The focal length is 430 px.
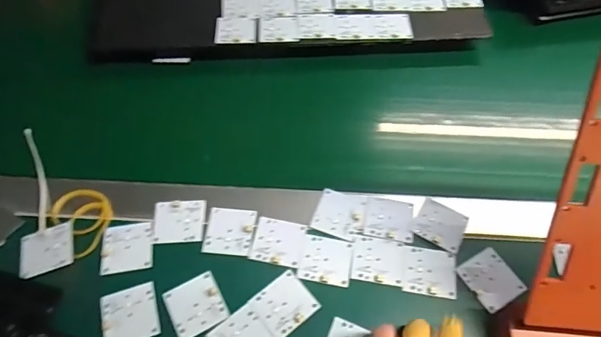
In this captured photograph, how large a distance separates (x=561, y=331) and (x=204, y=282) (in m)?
0.29

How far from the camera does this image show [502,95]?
1.793 feet

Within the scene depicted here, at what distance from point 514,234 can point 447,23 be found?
0.28 metres

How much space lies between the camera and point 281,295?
383mm

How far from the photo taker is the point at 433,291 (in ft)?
1.26

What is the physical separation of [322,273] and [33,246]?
27.0cm

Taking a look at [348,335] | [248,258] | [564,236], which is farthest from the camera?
[248,258]

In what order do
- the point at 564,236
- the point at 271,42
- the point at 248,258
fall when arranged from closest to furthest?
the point at 564,236 < the point at 248,258 < the point at 271,42

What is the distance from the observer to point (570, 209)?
291mm

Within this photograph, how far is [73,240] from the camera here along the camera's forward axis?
40.7 centimetres

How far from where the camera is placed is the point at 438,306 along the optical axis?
15.03 inches

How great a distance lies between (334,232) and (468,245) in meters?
0.13

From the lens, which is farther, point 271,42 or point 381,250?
point 271,42

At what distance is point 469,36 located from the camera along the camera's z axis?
1.743 feet

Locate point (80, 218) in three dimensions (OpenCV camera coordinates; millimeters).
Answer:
(-214, 48, 422)

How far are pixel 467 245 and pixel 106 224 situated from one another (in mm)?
348

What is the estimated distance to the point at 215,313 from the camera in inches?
14.80

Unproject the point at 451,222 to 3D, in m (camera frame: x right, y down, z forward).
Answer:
(0.148, 0.052, 0.421)

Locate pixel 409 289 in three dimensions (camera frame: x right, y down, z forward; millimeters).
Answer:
(98, 109, 388)

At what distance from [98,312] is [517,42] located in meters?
0.57

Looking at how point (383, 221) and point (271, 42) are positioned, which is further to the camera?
point (271, 42)

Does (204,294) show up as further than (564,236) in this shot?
Yes

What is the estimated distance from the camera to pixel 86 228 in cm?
41.6
